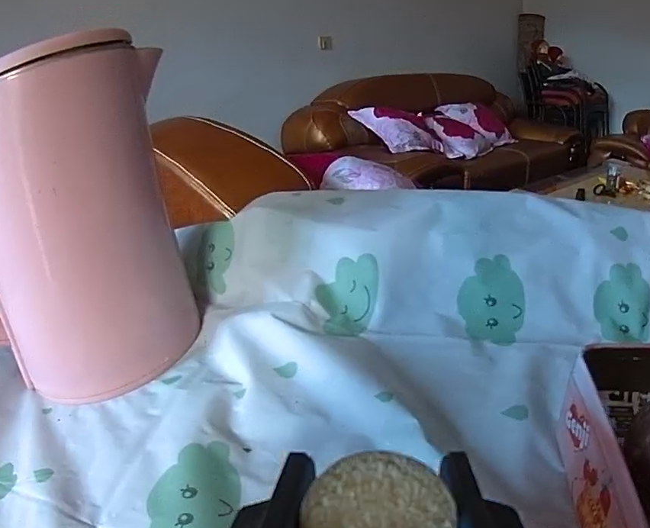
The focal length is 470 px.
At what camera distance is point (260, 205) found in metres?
0.358

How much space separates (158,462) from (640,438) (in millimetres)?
220

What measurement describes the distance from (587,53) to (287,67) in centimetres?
296.8

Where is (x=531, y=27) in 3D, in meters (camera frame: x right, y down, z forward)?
(1.942, -2.470, 3.935)

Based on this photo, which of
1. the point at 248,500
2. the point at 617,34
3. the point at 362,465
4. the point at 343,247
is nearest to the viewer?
the point at 362,465

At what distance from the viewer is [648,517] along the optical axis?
138mm

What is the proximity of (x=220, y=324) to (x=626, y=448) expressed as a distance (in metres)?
0.251

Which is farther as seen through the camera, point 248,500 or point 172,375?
point 172,375

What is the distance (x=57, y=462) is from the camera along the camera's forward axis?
8.27 inches

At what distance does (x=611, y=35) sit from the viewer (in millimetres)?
3388

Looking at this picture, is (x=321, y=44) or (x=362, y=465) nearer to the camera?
(x=362, y=465)

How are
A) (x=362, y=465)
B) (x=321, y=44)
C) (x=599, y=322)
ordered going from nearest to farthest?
(x=362, y=465) < (x=599, y=322) < (x=321, y=44)

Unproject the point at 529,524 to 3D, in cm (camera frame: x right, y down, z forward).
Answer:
(8.1, 10.2, 15.1)

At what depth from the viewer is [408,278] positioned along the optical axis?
0.308 m

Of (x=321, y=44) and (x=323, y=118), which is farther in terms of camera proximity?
(x=321, y=44)

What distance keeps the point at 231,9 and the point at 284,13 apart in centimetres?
34.5

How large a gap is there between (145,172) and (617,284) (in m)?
0.313

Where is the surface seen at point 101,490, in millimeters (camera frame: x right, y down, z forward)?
(-114, 104, 191)

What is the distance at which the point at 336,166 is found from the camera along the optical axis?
4.644 ft

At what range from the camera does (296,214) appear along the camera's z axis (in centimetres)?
34.5

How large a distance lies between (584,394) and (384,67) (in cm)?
325.3

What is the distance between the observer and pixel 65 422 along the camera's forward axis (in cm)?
24.5

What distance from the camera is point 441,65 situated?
3.404 metres
